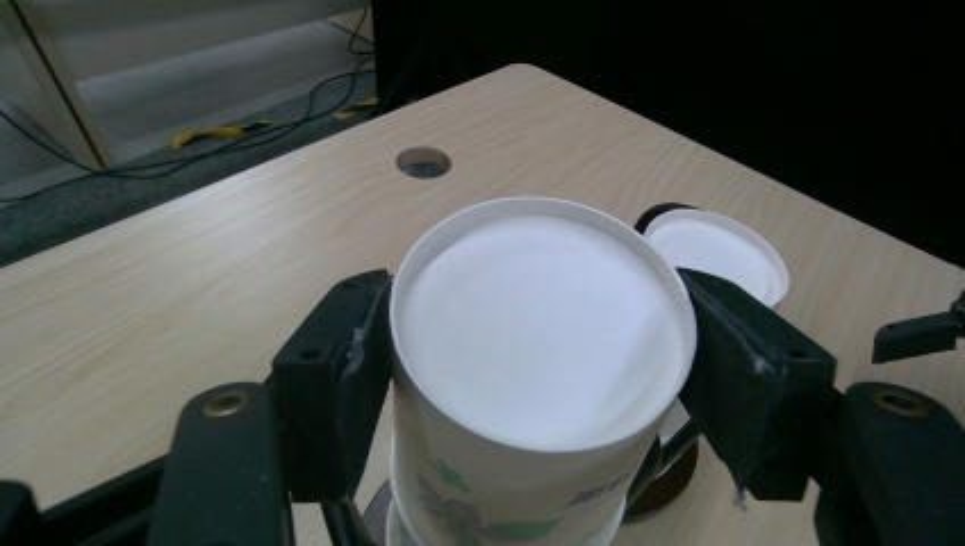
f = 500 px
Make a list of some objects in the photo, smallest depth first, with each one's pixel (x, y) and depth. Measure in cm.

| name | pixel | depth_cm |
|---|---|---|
| white round lid | [531, 321] | 10.3 |
| black cable | [274, 133] | 160.2 |

